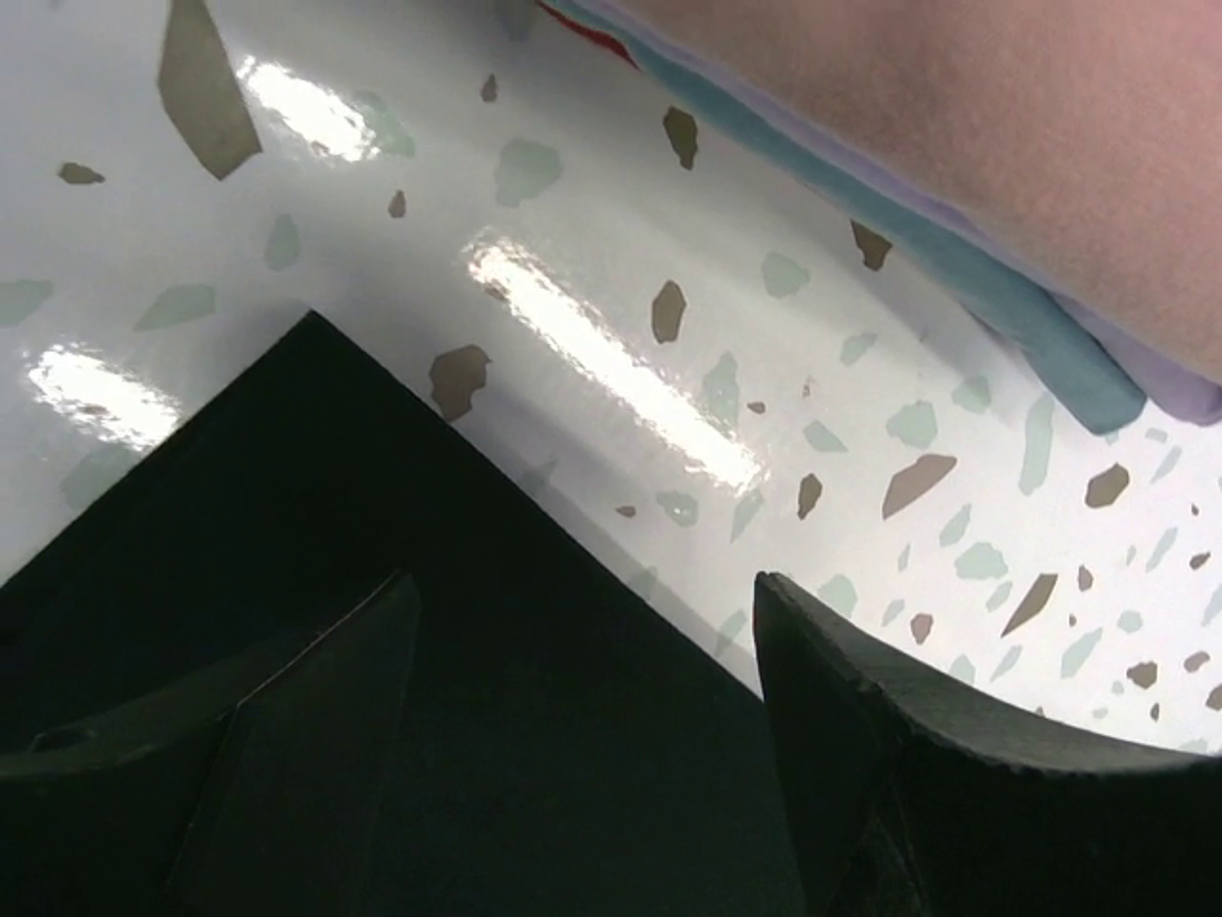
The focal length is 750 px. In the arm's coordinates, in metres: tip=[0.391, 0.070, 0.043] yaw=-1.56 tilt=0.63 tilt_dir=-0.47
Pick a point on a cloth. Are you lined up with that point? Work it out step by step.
Cloth: pixel (1058, 119)
Where the gripper would land if lowered straight down: (545, 533)
Offset right in the picture ~ 0.033 m
Offset up in the picture ~ 0.079 m
Picture right, in the arm's axes = (cos(yaw), sin(yaw)) = (cos(-1.56), sin(-1.56)) = (0.011, -1.000)
Picture up, in the arm's axes = (-sin(yaw), cos(yaw)) = (1.000, 0.011)
Move = offset right * picture right + offset up * picture up = 0.033 * (0.011, -1.000) + 0.079 * (1.000, 0.011) = (0.079, -0.032) m
Goal = tip + move = (0.391, 0.070) + (0.079, -0.032) = (0.470, 0.038) m
Distance to move = sqrt(0.079**2 + (-0.032)**2) = 0.085 m
Lined up (within 0.02 m)? 0.085 >= 0.02, so no
